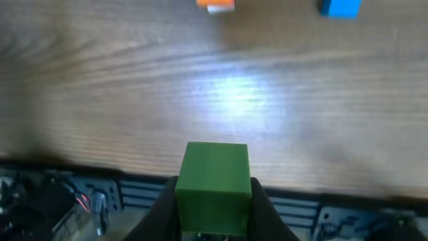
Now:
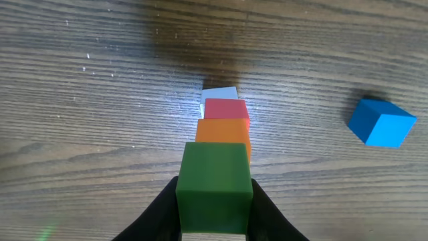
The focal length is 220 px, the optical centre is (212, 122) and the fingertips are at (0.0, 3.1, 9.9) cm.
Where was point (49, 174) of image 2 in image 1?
[98, 68]
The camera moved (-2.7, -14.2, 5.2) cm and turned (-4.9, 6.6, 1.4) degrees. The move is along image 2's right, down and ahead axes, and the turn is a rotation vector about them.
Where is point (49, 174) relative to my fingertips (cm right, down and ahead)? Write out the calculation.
Same point in image 1: (98, 68)
Lens distortion: small
Without the rotation = (98, 68) rotated by (4.9, -6.6, -1.4) degrees = (58, 46)
Disparity in y = 46 - 174 = -128 px
Pixels from centre = 46 - 122 = -76 px
Depth = (focal length * move down - pixels from centre * move ahead) / disparity = (220 * (-14.2) - (-76) * 5.2) / (-128) = (-3124 - (-395.2)) / (-128) = -2728.8 / (-128) = 21.3 cm
Right of the camera ~ -16.1 cm
Down from the camera ~ 5.0 cm
From the fingertips = (right, down, depth) - fingertips = (-16.1, 5.0, 21.3) - (0.0, 3.1, 9.9) = (-16.1, 1.9, 11.4) cm
Would closing now pinch that exact spot? no
